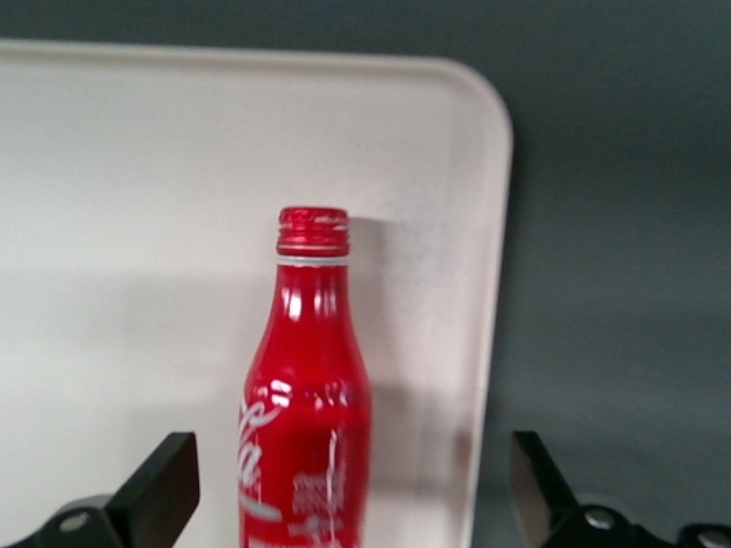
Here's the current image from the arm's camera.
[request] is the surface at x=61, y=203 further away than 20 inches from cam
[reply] Nope
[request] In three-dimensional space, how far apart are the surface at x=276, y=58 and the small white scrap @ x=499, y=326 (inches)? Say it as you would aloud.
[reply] No small white scrap in view
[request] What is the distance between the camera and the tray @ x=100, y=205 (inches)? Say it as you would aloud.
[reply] Ten inches
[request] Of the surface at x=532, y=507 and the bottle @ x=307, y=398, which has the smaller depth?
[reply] The surface at x=532, y=507
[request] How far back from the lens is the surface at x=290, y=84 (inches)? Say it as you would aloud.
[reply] Nine inches
